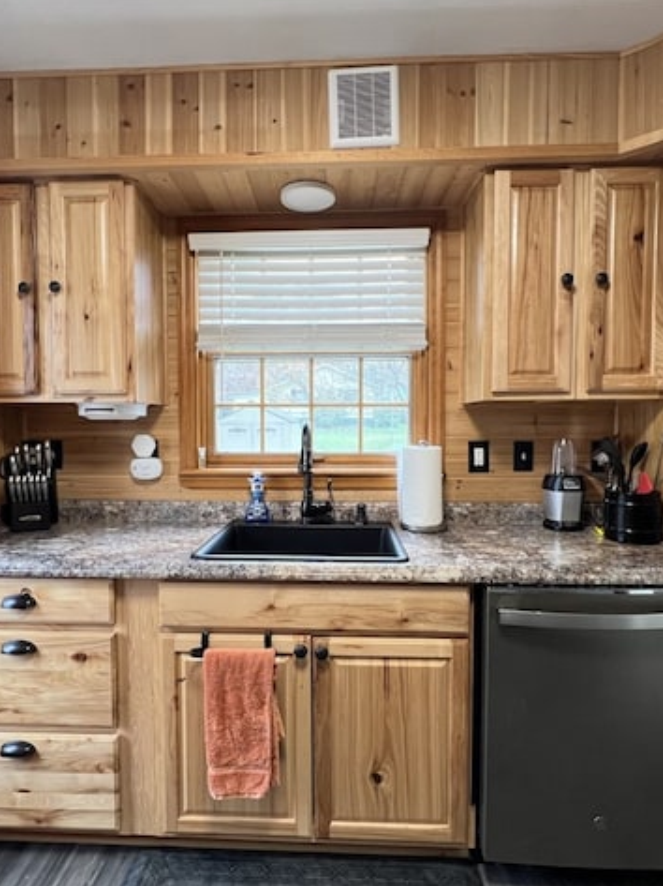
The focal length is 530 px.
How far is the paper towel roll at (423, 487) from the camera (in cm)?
192.8
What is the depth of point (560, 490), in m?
1.955
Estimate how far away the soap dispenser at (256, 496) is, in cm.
209.8
